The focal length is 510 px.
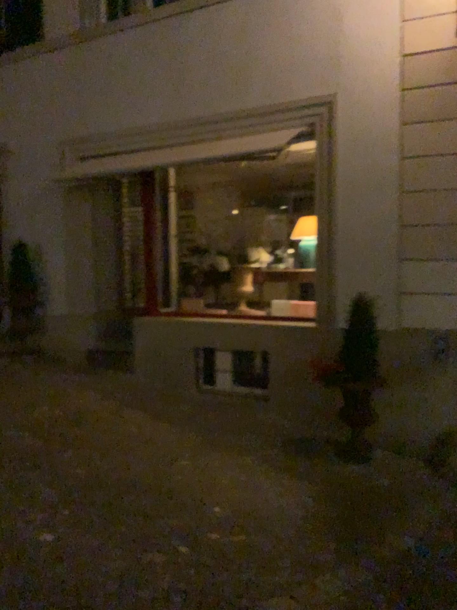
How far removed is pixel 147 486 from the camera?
3.72 metres

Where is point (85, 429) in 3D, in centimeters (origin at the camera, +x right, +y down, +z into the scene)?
(-130, 119, 470)

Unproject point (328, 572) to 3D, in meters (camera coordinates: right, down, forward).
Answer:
(0.59, 1.59, 2.98)

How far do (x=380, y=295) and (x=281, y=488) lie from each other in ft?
6.51

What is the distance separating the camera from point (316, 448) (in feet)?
15.6

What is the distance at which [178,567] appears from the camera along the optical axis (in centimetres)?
288

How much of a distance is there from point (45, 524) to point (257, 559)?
1.31 m

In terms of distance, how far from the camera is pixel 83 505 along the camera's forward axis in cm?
341

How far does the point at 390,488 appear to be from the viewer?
4172 millimetres

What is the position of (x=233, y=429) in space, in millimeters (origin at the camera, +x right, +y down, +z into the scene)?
(56, 1265, 4984)

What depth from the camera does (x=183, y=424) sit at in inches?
197

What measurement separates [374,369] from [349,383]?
0.81 ft

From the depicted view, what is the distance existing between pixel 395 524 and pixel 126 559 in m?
1.90

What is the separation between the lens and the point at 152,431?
4750 millimetres

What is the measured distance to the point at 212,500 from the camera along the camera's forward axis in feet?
11.8

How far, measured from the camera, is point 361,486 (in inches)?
163
